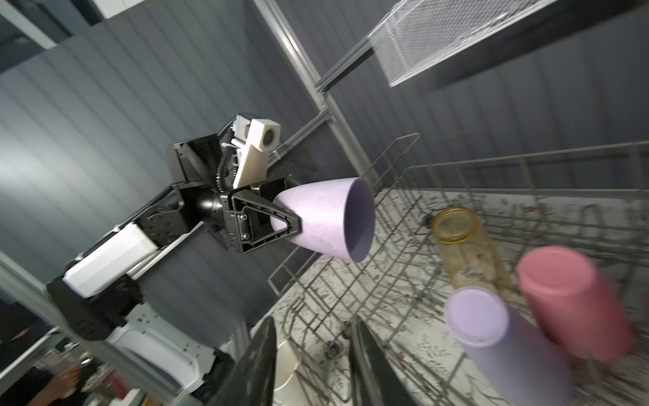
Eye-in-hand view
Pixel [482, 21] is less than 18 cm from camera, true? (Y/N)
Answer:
N
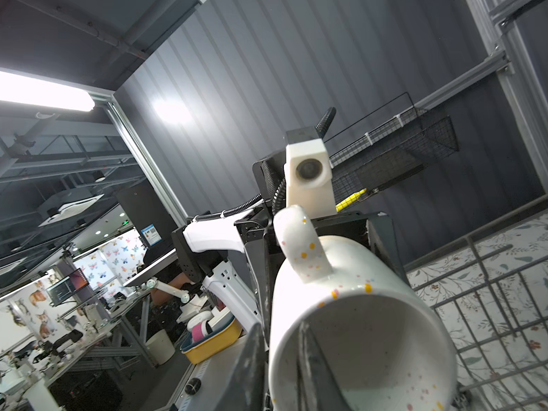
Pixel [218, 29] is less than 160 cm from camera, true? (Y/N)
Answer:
Y
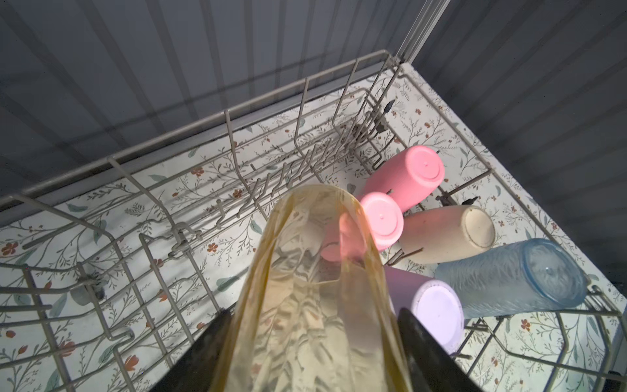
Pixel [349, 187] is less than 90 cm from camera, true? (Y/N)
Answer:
Y
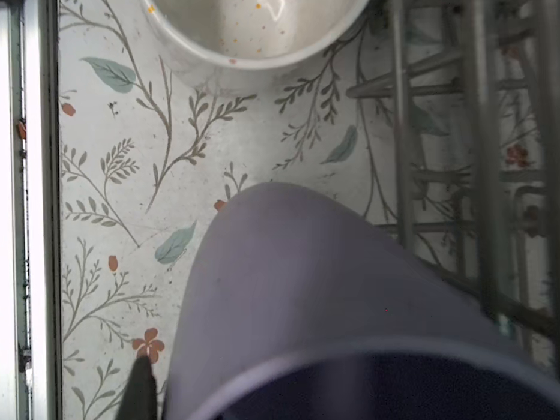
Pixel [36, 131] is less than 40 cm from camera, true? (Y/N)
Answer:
Y
